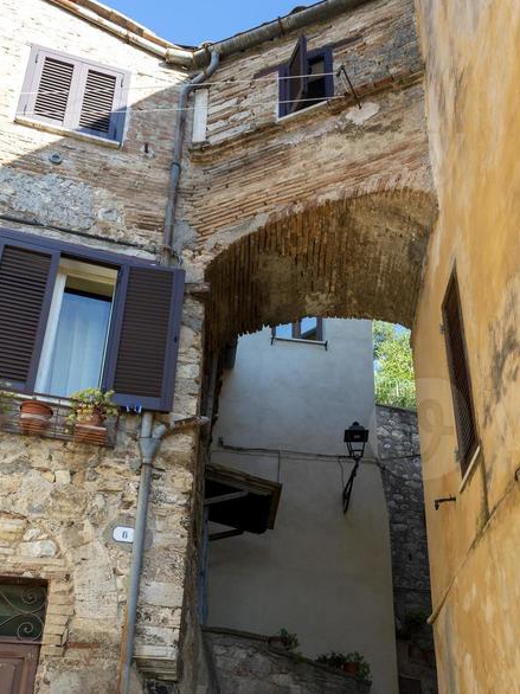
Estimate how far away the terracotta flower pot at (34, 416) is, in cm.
592.2
